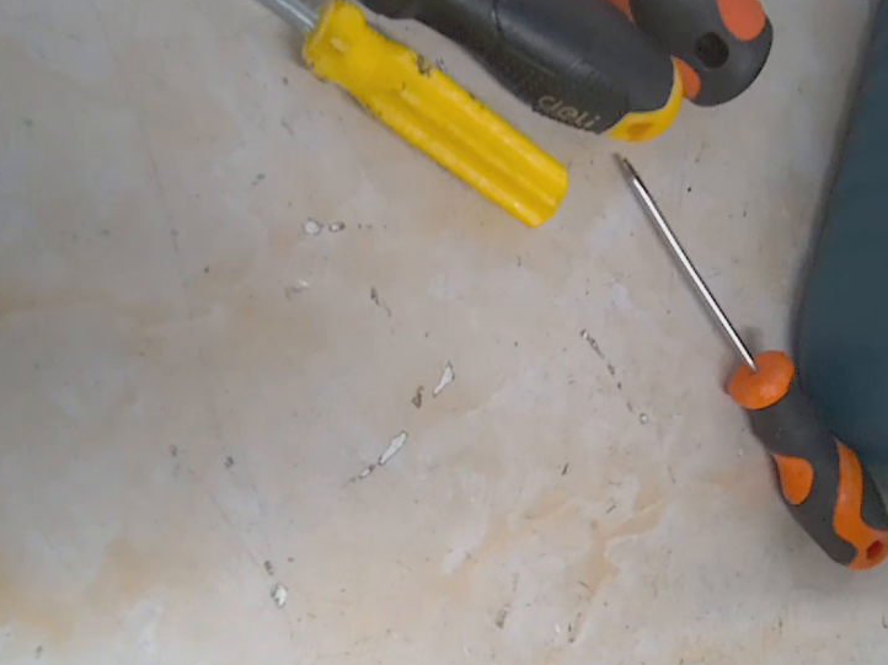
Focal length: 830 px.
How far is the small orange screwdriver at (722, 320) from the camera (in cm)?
25.9
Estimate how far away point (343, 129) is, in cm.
19.0
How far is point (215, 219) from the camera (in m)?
0.176
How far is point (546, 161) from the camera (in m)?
0.197
